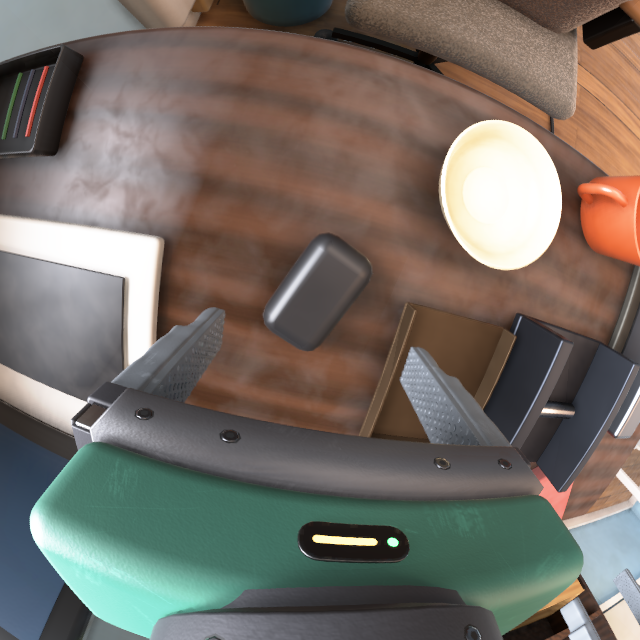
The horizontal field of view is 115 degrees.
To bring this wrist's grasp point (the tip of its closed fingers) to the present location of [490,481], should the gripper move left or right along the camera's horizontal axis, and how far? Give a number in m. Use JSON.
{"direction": "right", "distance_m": 0.044}

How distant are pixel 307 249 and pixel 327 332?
71mm

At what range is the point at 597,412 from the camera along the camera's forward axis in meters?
0.282

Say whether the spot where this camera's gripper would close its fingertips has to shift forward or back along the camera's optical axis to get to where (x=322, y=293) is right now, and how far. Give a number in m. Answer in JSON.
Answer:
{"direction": "forward", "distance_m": 0.068}

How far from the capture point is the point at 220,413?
0.233ft

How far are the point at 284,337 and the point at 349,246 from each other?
0.306ft

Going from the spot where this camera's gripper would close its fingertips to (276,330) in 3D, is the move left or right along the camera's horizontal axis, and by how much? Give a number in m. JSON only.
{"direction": "left", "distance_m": 0.034}

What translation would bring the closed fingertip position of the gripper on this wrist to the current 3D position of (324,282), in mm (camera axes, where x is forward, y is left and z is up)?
(65, -6, 46)

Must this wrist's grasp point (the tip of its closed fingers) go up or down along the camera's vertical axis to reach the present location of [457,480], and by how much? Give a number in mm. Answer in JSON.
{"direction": "down", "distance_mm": 21}

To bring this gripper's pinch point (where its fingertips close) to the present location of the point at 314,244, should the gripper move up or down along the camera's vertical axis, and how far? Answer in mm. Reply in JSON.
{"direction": "up", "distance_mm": 76}

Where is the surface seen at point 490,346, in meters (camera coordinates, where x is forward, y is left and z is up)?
(0.304, -0.181, -0.028)

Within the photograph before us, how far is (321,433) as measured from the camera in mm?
73

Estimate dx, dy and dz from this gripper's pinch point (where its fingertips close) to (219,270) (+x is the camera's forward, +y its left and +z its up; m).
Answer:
(0.093, 0.089, 0.061)

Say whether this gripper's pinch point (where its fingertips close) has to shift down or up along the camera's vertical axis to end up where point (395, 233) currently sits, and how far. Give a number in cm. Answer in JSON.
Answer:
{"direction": "up", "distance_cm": 9.3}

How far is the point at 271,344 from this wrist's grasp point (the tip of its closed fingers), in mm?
126

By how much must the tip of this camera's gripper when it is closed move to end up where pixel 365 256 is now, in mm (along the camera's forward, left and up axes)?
(74, -40, 69)

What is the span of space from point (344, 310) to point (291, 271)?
54mm

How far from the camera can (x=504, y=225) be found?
10.29 inches

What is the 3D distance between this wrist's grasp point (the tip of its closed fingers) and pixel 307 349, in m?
0.088

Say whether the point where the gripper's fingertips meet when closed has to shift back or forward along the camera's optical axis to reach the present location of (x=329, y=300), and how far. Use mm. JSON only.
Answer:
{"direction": "forward", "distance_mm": 70}
